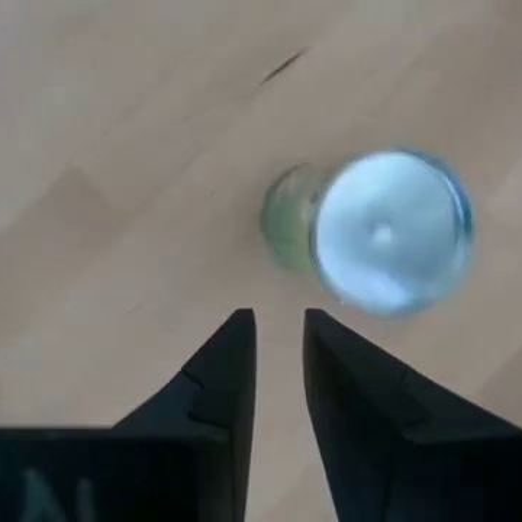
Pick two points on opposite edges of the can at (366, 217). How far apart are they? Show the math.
Real size ~ 6.4 cm
Endpoints: (356, 158), (383, 313)
Size in pixels = sqrt((383 - 356)**2 + (313 - 158)**2) = 157 px
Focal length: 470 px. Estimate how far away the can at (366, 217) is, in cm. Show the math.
Distance from the camera = focal length * real size / size in pixels = 470 * 6.4 / 157 = 19.2 cm
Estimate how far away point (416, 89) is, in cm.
28.1
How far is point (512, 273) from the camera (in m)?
0.305
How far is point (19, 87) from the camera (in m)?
0.252
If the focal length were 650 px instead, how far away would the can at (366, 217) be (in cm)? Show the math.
Distance from the camera = focal length * real size / size in pixels = 650 * 6.4 / 157 = 26.5 cm
